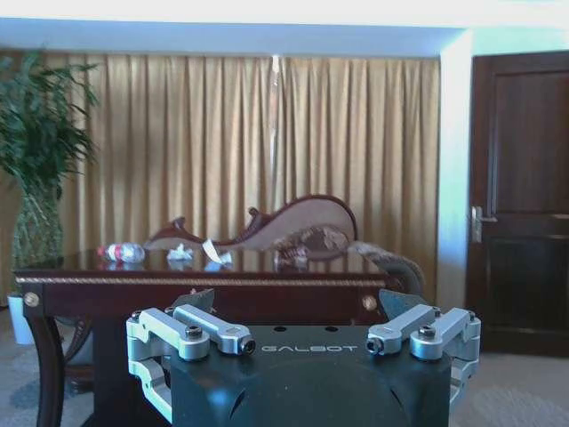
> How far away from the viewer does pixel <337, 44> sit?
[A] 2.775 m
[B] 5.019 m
[A]
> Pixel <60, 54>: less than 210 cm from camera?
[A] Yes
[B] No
[B]
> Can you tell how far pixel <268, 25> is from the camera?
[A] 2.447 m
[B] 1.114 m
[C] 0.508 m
[A]
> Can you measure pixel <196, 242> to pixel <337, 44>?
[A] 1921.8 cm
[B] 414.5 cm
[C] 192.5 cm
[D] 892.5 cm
[C]
